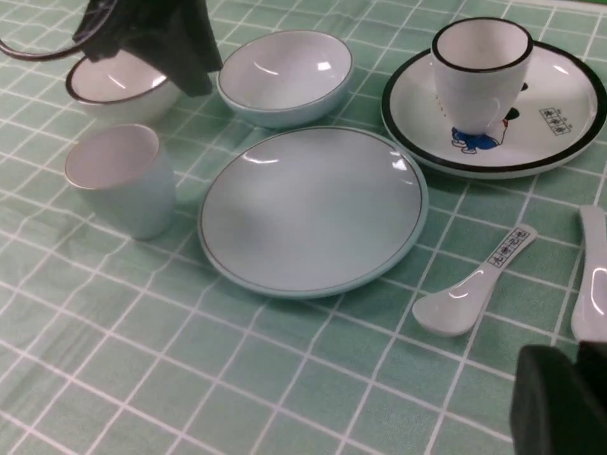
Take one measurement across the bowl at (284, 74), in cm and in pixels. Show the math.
Physical size ~ 12.5 cm
Edge pixels: (220, 95), (353, 62)
Apparent size = sqrt((353 - 220)**2 + (95 - 62)**2) = 137 px
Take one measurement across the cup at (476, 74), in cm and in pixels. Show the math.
Physical size ~ 7.3 cm
Edge pixels: (431, 63), (522, 86)
Apparent size = sqrt((522 - 431)**2 + (86 - 63)**2) = 94 px
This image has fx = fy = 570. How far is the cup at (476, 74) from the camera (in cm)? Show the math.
Distance from the camera = focal length * physical size / apparent size = 570 * 7.3 / 94 = 44.3 cm
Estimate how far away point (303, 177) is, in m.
0.486
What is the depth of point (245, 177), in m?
0.485
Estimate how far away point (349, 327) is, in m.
0.397
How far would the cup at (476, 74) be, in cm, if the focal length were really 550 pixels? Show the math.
Distance from the camera = focal length * physical size / apparent size = 550 * 7.3 / 94 = 42.7 cm
